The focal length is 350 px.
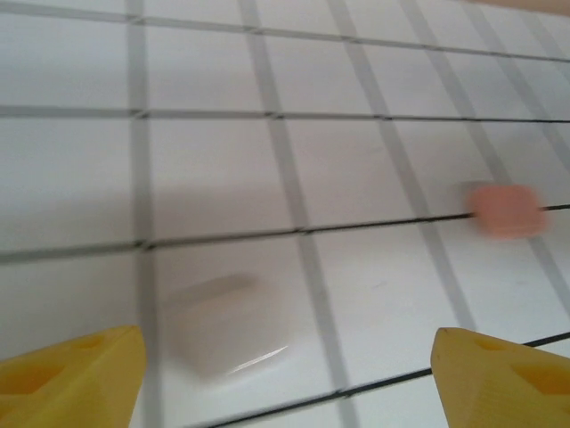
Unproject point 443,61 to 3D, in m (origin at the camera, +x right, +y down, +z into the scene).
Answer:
(0.171, -0.165, 0.374)

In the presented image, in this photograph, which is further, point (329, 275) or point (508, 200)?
point (508, 200)

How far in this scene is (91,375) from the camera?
7.0 cm

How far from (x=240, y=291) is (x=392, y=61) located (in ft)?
0.91

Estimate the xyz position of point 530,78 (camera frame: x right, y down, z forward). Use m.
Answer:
(0.286, -0.160, 0.404)

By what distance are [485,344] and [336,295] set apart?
14.6 centimetres

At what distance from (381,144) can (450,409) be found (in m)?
0.24

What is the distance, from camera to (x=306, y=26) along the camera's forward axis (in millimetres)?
341

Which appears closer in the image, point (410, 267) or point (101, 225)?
point (101, 225)

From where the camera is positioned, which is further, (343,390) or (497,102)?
(497,102)

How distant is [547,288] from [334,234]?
0.576 ft

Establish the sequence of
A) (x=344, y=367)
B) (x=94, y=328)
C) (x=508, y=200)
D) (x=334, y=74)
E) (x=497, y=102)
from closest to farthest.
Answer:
(x=94, y=328) < (x=344, y=367) < (x=508, y=200) < (x=334, y=74) < (x=497, y=102)

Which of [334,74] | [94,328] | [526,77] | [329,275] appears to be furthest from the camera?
[526,77]

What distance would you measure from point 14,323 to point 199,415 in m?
0.10

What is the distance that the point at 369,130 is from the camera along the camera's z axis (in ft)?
0.97

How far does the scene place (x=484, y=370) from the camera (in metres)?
0.07

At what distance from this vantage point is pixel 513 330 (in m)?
0.24

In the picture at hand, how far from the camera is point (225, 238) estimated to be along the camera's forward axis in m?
0.22

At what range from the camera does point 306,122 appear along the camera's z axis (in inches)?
11.17

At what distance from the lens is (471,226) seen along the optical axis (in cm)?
27.7

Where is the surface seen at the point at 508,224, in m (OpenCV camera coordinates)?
(0.172, 0.006, 0.266)

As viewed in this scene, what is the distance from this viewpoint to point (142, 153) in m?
0.23

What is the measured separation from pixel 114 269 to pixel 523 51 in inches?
20.04
